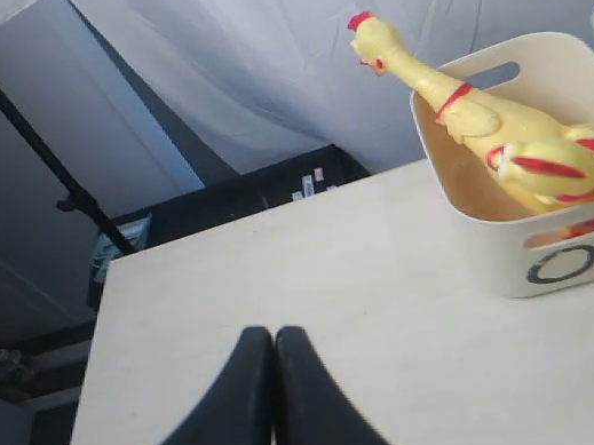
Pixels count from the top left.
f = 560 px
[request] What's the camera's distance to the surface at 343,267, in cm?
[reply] Around 70.6 centimetres
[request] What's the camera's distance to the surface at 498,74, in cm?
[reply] Around 76.9 centimetres
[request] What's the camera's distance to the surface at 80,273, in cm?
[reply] Around 151.8 centimetres
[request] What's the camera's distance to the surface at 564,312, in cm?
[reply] Around 57.6 centimetres
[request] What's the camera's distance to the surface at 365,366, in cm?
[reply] Around 61.2 centimetres
